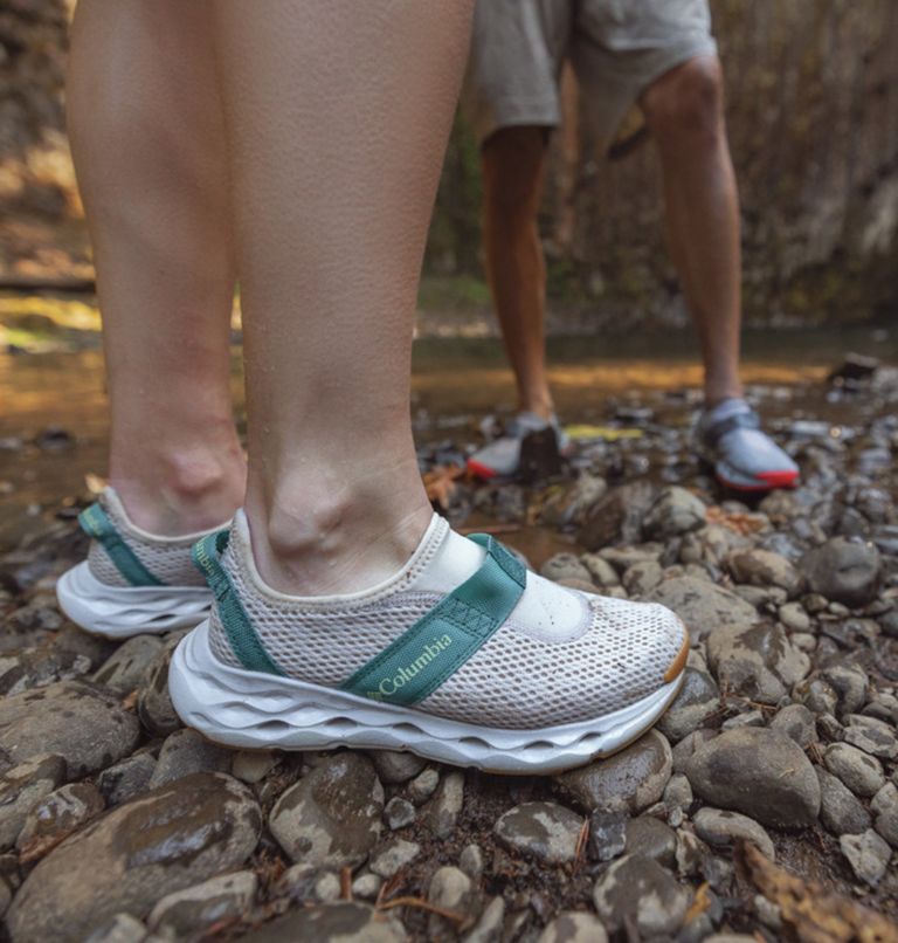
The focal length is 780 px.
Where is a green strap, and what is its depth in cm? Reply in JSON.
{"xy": [446, 632], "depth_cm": 40.8}
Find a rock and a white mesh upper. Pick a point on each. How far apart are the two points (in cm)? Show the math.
Rock: at (757, 777), depth ≈ 39.2 cm
White mesh upper: at (497, 670), depth ≈ 41.0 cm
Difference across the image ≈ 13.8 cm
Depth difference = 41.0 - 39.2 = 1.8 cm
Total distance = √(difference across the image² + depth difference²) = √(13.8² + 1.8²) = 13.9 cm
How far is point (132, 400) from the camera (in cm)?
52.7
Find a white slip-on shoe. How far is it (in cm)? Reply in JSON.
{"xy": [428, 660], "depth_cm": 40.4}
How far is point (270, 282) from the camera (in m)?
0.376
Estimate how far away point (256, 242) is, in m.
0.374
